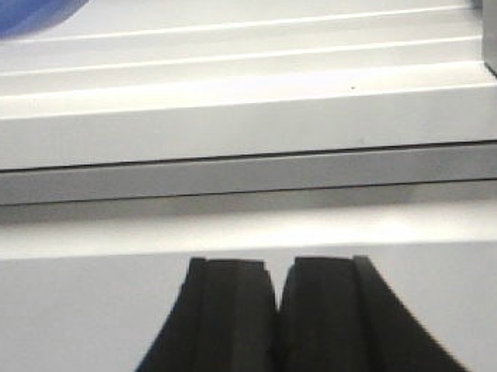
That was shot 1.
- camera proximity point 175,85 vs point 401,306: point 401,306
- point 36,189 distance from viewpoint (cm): 32
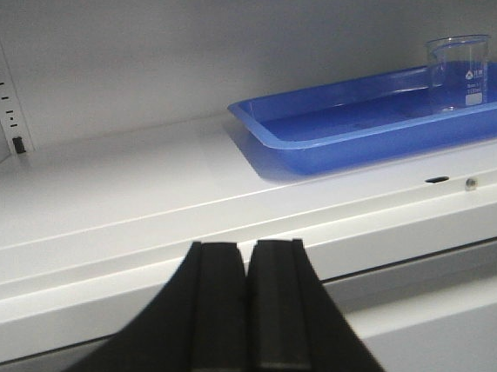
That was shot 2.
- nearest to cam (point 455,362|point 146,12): point 455,362
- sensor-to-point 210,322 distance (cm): 8
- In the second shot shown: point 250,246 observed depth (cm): 27
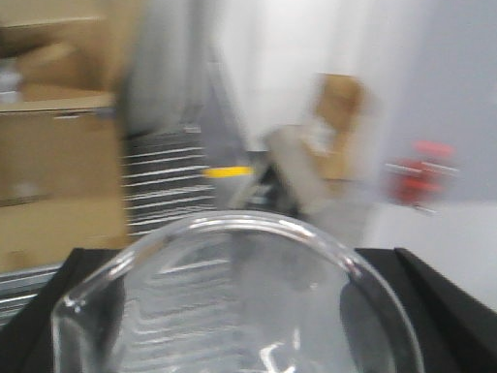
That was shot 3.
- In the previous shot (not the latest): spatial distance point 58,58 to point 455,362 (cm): 59
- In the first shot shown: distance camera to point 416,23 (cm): 32
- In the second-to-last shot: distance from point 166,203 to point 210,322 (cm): 26
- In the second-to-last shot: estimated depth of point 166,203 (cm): 34
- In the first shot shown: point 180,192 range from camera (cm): 31
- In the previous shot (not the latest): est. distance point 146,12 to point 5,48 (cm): 20
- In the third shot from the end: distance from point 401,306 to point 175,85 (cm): 21
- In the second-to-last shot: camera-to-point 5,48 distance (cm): 58
